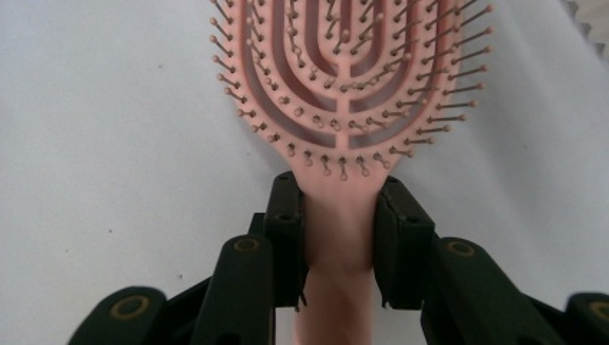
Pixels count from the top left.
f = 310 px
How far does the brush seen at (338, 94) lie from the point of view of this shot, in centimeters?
The depth is 7.3 centimeters.

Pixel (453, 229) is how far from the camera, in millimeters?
Roughly 111 millimeters from the viewpoint.

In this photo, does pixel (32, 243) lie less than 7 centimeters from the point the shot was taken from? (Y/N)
N

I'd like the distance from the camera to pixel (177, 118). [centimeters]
Approximately 10.4 centimeters.

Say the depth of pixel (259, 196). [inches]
Close to 4.3 inches.

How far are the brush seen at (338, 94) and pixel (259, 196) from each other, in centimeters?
~5.0 centimeters

